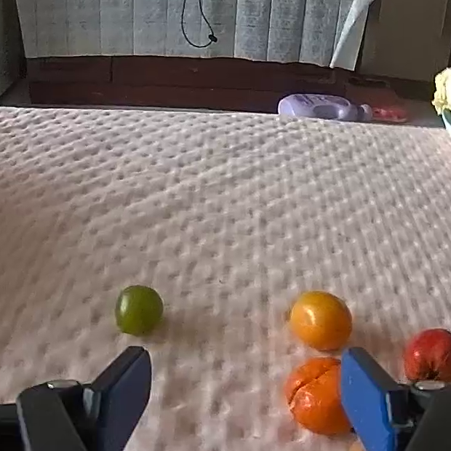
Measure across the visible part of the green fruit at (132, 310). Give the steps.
Real size ≈ 2.8 cm
Opposite edges: (115, 310), (163, 310)
Apparent size = 163 − 115 = 48 px
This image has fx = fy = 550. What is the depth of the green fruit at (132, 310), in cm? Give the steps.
Distance = focal length × real size ÷ apparent size = 550 × 2.8 ÷ 48 = 32.1 cm
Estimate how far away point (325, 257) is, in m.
0.395
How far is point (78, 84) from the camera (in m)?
1.858
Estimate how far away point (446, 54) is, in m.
2.196
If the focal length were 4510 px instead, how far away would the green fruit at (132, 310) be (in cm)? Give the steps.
Distance = focal length × real size ÷ apparent size = 4510 × 2.8 ÷ 48 = 263.1 cm
